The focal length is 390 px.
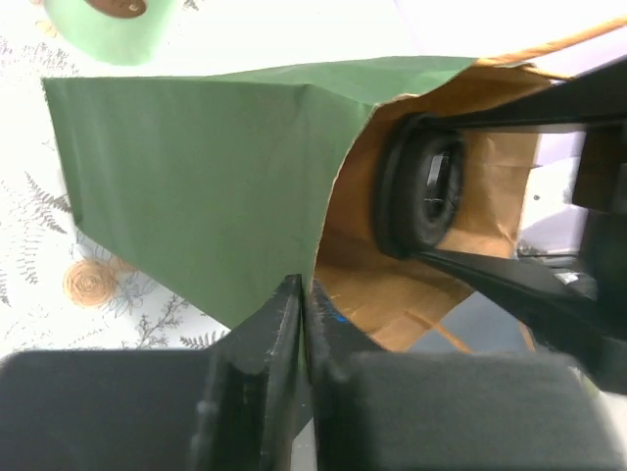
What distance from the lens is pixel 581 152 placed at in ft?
0.642

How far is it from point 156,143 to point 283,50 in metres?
0.363

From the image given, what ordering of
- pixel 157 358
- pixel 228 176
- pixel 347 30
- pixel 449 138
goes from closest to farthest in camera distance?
1. pixel 157 358
2. pixel 228 176
3. pixel 449 138
4. pixel 347 30

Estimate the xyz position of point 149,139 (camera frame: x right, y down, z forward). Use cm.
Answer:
(-7.9, -5.0, 19.3)

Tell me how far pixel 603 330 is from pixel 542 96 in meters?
0.097

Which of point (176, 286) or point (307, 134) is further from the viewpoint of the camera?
point (176, 286)

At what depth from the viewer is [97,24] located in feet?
1.023

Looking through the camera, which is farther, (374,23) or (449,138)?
(374,23)

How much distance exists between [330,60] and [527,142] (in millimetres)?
376

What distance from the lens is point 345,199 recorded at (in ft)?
0.697

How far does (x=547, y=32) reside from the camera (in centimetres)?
58.2

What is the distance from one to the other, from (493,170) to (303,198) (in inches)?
6.65

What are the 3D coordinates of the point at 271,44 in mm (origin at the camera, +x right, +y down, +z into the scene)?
(-43, -245, 482)

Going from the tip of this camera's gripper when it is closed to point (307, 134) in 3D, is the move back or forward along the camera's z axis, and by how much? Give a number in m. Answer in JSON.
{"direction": "back", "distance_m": 0.031}

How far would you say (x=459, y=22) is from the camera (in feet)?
2.124

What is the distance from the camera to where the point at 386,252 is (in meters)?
0.217

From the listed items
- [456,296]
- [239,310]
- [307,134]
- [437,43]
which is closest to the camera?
[307,134]

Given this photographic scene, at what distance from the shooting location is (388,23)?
25.25 inches

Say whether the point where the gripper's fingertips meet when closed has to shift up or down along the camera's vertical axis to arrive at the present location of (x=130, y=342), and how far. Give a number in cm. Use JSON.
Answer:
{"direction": "down", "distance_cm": 7.1}

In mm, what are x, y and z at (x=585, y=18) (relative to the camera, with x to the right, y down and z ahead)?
(402, -317, 547)

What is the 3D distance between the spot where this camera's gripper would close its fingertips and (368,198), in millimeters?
77

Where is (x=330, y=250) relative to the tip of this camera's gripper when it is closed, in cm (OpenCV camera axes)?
(1.7, -1.1, 9.6)

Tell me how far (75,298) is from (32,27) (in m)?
0.235

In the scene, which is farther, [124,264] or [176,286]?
[124,264]

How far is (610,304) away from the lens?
0.157 meters

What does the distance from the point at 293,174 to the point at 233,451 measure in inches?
3.75

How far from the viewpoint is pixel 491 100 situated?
19.9 centimetres
